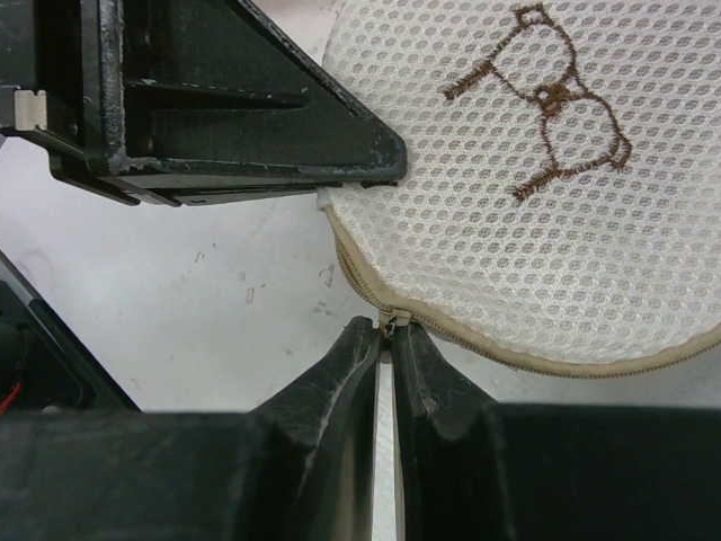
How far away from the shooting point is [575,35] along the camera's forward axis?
14.1 centimetres

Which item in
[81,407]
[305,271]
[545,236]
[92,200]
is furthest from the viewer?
[92,200]

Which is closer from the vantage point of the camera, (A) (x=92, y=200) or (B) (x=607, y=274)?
(B) (x=607, y=274)

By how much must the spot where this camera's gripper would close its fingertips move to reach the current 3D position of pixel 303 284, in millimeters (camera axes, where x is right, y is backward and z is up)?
(-43, -161, 9)

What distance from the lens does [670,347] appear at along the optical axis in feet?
0.406

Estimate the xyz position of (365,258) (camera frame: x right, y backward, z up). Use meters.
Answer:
(0.002, -0.145, 0.003)

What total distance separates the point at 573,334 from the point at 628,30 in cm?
9.0

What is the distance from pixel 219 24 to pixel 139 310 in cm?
28.5

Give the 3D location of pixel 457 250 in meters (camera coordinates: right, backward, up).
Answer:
(0.029, -0.144, 0.006)

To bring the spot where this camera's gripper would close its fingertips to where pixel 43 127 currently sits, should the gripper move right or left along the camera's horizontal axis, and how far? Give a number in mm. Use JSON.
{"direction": "left", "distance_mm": 78}

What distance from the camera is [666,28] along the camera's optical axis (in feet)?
0.438

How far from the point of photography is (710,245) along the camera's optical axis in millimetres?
127

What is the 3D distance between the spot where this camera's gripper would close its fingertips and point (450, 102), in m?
0.073

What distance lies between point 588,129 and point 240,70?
0.103 m

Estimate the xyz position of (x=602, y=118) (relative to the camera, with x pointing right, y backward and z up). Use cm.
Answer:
(7.1, -13.8, 4.5)

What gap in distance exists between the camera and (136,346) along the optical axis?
368 mm

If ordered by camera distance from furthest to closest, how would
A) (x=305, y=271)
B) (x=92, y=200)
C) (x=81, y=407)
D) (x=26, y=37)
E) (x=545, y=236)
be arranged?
(x=92, y=200) → (x=81, y=407) → (x=305, y=271) → (x=545, y=236) → (x=26, y=37)

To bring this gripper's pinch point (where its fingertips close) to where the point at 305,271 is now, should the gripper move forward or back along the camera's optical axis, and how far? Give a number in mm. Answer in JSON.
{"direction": "forward", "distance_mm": 164}

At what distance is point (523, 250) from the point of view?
0.141m

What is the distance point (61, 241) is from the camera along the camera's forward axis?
1.497 ft

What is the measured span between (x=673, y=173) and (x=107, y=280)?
40.3 centimetres

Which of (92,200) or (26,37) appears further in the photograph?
(92,200)

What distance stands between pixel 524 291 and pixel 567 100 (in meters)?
0.058

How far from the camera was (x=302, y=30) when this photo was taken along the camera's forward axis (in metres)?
0.382

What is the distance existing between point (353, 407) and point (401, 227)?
76 millimetres

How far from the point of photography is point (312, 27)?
37.7cm

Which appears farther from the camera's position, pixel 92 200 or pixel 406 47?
pixel 92 200
